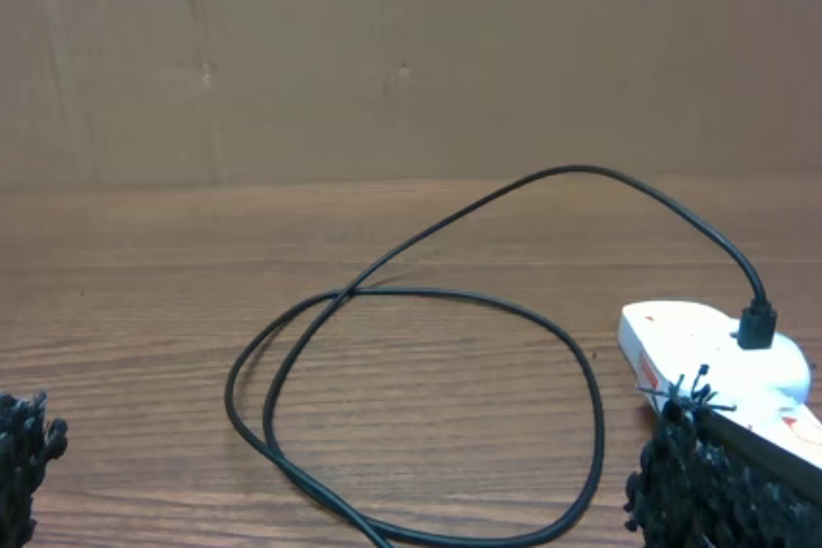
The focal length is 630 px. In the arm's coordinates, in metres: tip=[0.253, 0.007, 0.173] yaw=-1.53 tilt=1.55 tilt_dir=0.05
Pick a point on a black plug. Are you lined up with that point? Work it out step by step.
Black plug: at (757, 325)
Spot straight below the gripper: below the picture
Gap right in the picture ≈ 0.180 m
Gap up in the picture ≈ 0.164 m
Picture right, in the arm's axes = (cos(yaw), sin(yaw)) = (cos(-1.53), sin(-1.53)) = (0.041, -0.999)
Picture up, in the arm's axes = (-sin(yaw), cos(yaw)) = (0.999, 0.041)
Move = gap right * picture right + gap up * picture up = 0.180 * (0.041, -0.999) + 0.164 * (0.999, 0.041) = (0.171, -0.173) m
Target = tip + move = (0.253, 0.007) + (0.171, -0.173) = (0.424, -0.166) m
Distance to move = sqrt(0.171^2 + (-0.173)^2) = 0.243 m
Lined up (within 0.02 m)? 0.243 >= 0.02, so no
